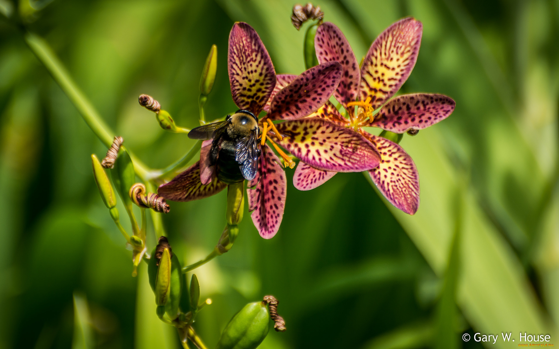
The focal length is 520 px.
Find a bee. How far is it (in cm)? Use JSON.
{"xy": [232, 146], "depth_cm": 15.1}
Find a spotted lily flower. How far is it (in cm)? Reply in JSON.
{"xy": [285, 133], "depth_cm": 16.2}
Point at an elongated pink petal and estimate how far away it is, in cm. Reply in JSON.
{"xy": [328, 146], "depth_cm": 15.4}
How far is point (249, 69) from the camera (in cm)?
15.1
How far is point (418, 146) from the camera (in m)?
0.24
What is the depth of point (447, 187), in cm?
23.9
